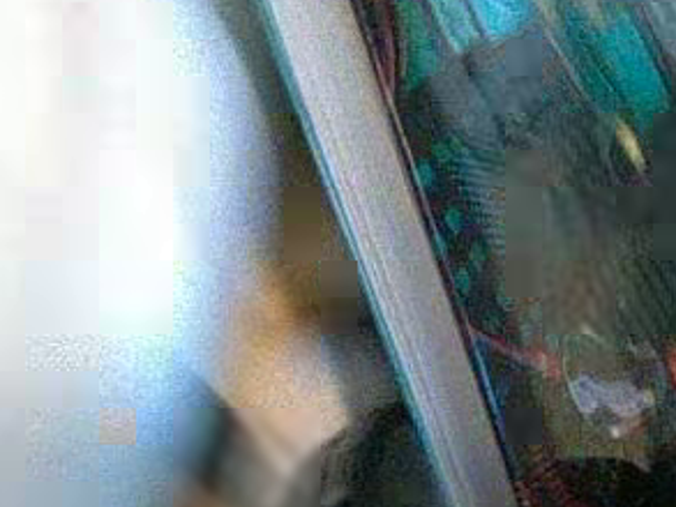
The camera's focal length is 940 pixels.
Between the surface at x=561, y=229 and the surface at x=451, y=28, the distance is 24 mm.
Between the surface at x=467, y=215 and the surface at x=552, y=466, the distance is 26 mm.
Between the surface at x=303, y=487 and the surface at x=471, y=125, the distance is 41 mm.
The surface at x=674, y=183 sits deeper in the scene than the surface at x=552, y=466, by 26 mm.
The distance from the camera to the surface at x=561, y=229 is 102 mm.
The surface at x=451, y=28 appears at a camera distance of 99 mm.
Relative to the camera, the surface at x=471, y=125 sits at a depth of 98 mm.
The depth of the surface at x=467, y=215 is 94 mm.
